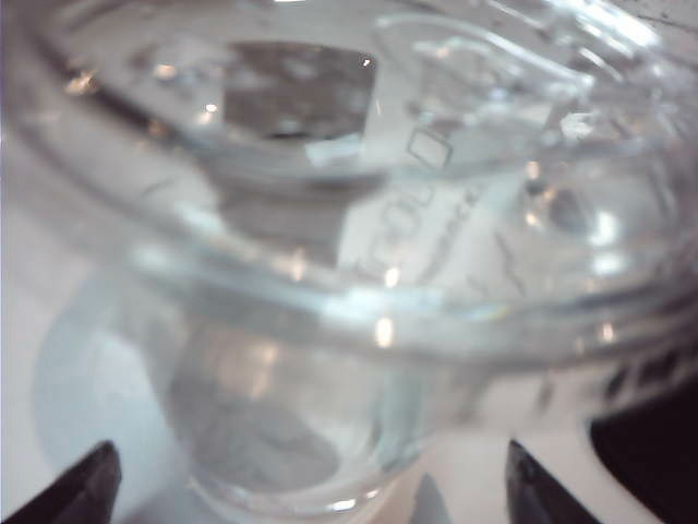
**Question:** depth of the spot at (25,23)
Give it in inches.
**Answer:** It's roughly 10.1in from the lens.

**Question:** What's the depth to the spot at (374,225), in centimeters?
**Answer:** Somewhere near 20.5cm.

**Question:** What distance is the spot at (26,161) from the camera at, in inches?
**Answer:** The depth is 7.4in.

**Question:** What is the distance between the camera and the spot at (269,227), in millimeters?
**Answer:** About 192mm from the camera.

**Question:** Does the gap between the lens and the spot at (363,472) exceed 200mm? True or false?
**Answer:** false

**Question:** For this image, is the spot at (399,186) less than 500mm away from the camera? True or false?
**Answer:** true

